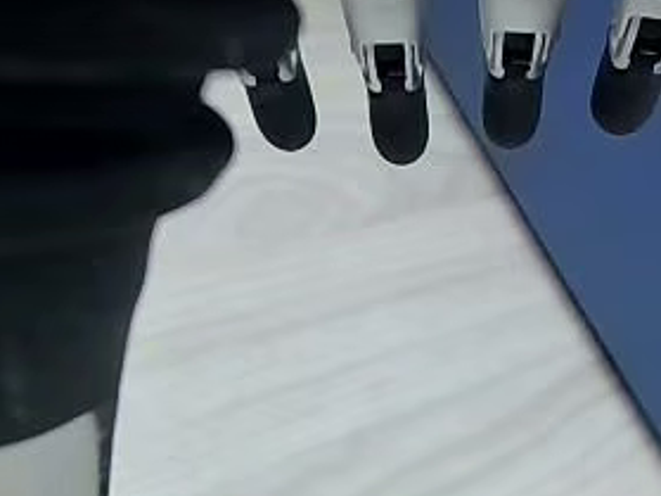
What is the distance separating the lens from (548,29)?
0.149 m

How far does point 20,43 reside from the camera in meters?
0.049

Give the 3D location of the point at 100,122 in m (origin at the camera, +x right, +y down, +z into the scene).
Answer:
(-0.016, -0.009, 0.055)

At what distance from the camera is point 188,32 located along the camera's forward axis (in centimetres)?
5.8

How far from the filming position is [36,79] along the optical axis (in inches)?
2.00

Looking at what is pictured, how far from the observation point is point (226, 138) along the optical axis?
70 mm

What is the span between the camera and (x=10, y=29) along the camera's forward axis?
48 millimetres

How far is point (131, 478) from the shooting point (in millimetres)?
238

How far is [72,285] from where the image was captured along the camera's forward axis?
0.191 feet

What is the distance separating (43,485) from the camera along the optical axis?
6.6cm

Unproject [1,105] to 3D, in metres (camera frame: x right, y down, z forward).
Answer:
(-0.021, -0.009, 0.050)
